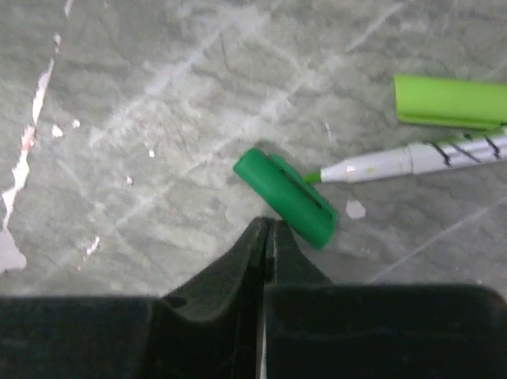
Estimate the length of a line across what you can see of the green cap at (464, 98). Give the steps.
Actual size ≈ 1.3 cm
Edges: (463, 126), (466, 81)
Size in the image = √((466 − 463)² + (126 − 81)²) = 45 px
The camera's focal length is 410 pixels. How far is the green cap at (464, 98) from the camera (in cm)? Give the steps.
Depth = focal length × actual size / size in the image = 410 × 1.3 / 45 = 11.8 cm
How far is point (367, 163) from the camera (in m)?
0.133
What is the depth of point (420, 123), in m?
0.130
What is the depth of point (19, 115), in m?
0.146
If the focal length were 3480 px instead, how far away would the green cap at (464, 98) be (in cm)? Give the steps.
Depth = focal length × actual size / size in the image = 3480 × 1.3 / 45 = 100.5 cm
